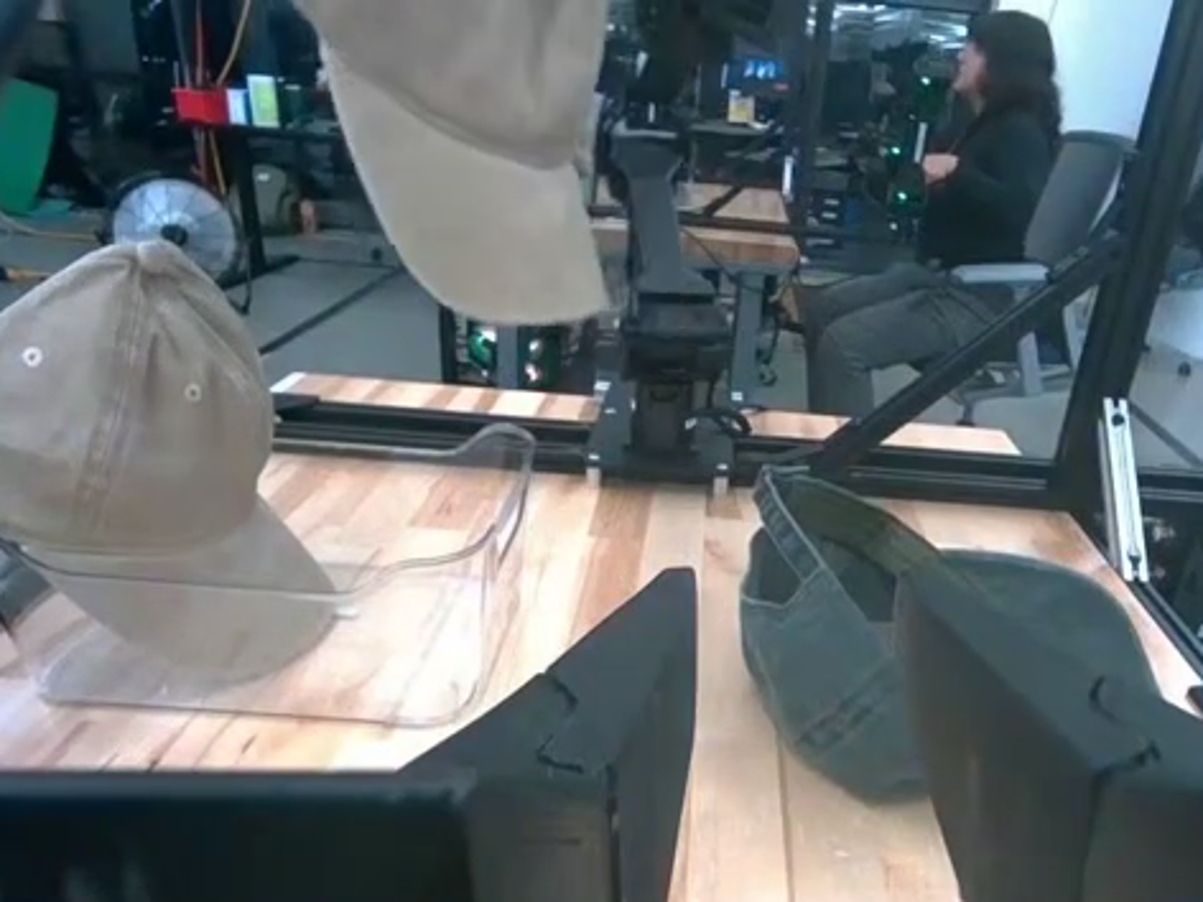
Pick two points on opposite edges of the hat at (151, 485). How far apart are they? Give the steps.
Physical size ≈ 15.7 cm
Opposite edges: (77, 605), (246, 332)
Apparent size = √((246 - 77)² + (605 - 332)²) = 321 px
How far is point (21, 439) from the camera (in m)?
0.355
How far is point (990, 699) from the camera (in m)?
0.077
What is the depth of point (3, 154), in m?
3.966
